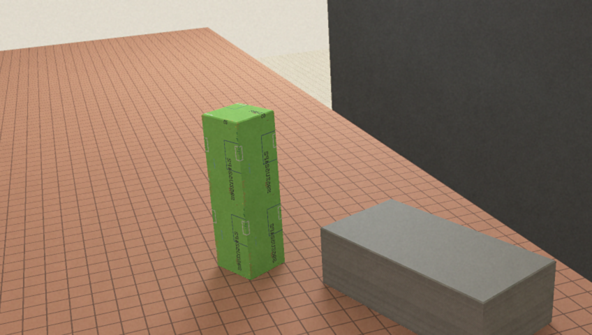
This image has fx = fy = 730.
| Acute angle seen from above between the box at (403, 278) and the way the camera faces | 38° |
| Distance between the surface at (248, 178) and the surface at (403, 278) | 13.4 cm |
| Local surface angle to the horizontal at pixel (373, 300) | 90° |
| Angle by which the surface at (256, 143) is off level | 90° |
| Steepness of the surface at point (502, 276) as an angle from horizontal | 0° |
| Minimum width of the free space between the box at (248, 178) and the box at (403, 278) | 4.5 cm |
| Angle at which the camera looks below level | 21° |
